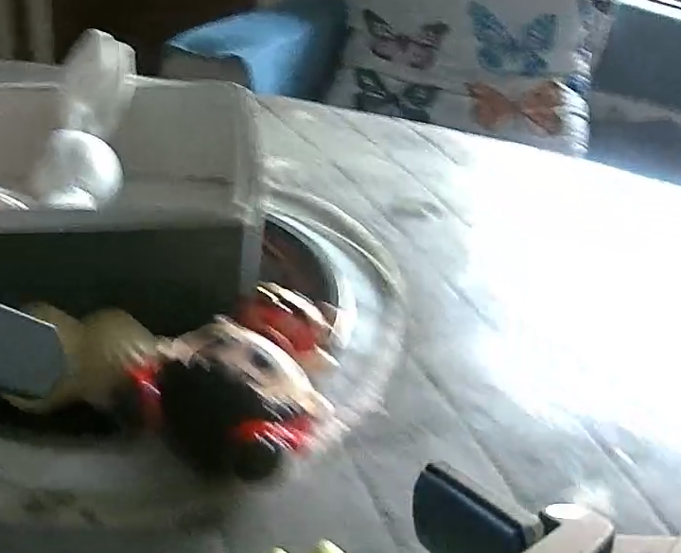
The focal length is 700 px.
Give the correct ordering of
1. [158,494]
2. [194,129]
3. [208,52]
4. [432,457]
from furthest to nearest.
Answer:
[208,52] > [194,129] > [432,457] > [158,494]

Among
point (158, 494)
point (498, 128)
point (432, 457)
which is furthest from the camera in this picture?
point (498, 128)

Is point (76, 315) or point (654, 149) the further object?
point (654, 149)

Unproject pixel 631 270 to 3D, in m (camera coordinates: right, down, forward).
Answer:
(0.189, -0.005, 0.425)

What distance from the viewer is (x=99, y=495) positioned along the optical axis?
233 mm

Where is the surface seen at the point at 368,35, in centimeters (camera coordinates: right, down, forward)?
(8.5, -58.3, 165.1)

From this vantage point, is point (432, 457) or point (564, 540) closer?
point (564, 540)

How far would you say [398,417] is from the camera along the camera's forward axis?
0.955ft

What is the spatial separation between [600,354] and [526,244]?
0.11 metres

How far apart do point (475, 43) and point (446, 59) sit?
7.7 cm

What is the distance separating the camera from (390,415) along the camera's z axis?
11.44 inches

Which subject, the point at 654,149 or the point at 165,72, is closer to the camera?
the point at 165,72

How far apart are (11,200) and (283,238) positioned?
0.516 ft

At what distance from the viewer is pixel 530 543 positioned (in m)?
0.09

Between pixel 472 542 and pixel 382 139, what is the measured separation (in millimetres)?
490

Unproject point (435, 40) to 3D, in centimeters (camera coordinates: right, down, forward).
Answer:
(23.9, -54.6, 157.7)

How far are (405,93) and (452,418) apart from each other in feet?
4.53

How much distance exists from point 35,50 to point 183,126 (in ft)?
7.88

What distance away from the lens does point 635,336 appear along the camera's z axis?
0.36m

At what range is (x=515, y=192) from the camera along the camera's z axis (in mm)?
507

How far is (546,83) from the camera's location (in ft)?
4.99

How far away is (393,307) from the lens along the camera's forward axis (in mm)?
364

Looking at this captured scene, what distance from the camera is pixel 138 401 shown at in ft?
0.78
